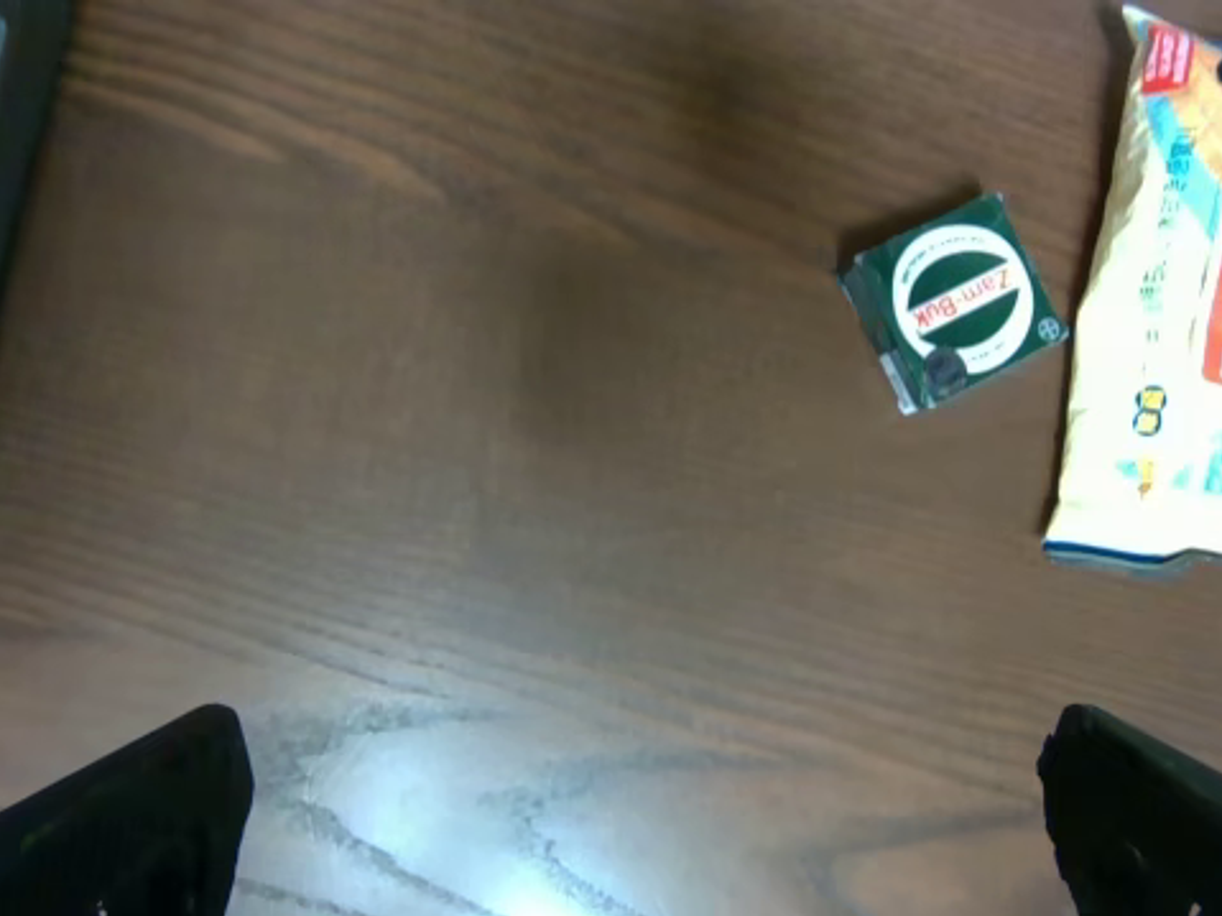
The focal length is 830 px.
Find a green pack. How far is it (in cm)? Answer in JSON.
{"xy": [947, 294], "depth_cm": 30.5}
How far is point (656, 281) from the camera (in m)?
0.317
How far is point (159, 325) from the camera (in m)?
0.292
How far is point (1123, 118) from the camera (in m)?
0.323
